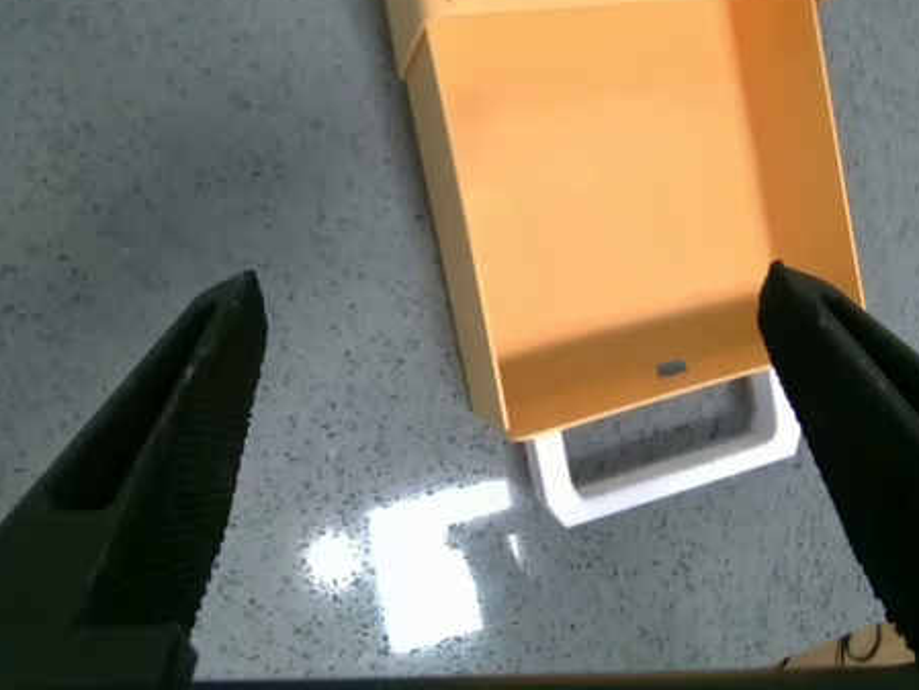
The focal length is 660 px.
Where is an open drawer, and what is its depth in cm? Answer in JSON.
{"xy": [639, 179], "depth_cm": 35.7}
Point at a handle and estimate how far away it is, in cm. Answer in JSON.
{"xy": [662, 471], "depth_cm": 33.1}
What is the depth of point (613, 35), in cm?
34.9
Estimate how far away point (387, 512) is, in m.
0.326
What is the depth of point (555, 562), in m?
0.347
